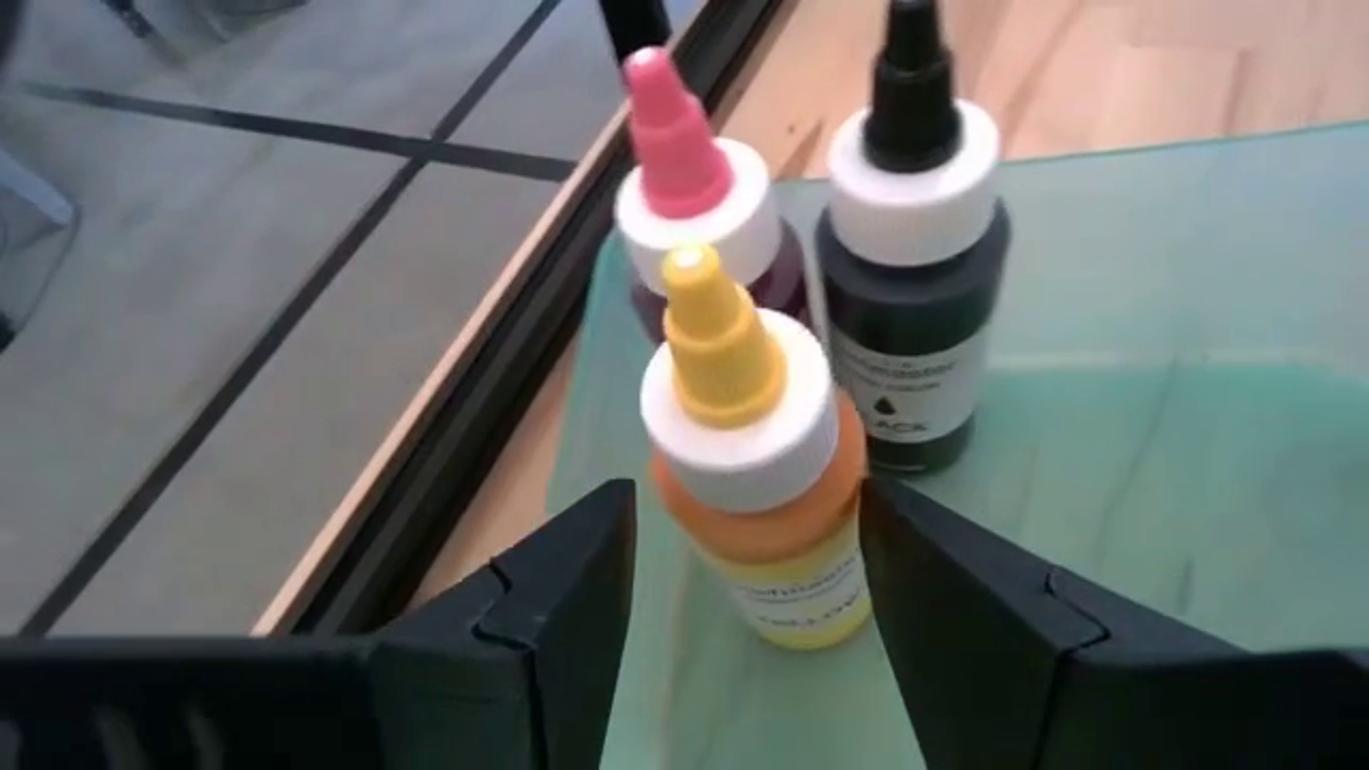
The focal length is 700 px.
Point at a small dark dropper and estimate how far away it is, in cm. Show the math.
Pixel: (914, 118)
Edges: (873, 86), (952, 86)
Apparent size = 952 - 873 = 79 px
Actual size ≈ 1.1 cm
Distance = focal length · actual size / apparent size = 700 · 1.1 / 79 = 9.7 cm
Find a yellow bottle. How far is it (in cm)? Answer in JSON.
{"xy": [749, 416], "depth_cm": 9.4}
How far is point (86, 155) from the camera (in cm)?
228.7
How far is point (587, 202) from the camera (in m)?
0.240
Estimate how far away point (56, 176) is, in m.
2.260
